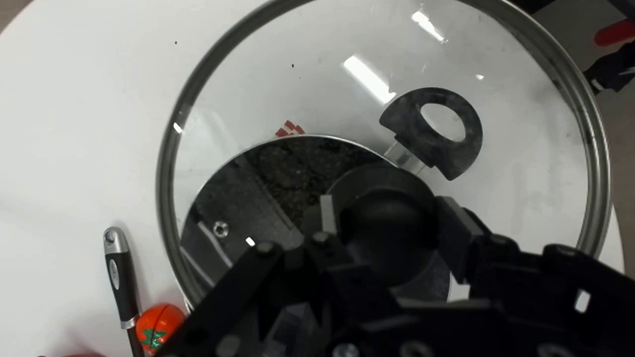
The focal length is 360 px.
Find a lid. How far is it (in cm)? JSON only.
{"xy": [455, 110], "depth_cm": 29.0}
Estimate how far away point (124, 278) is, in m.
0.466
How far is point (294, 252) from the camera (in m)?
0.127
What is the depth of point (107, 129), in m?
0.454
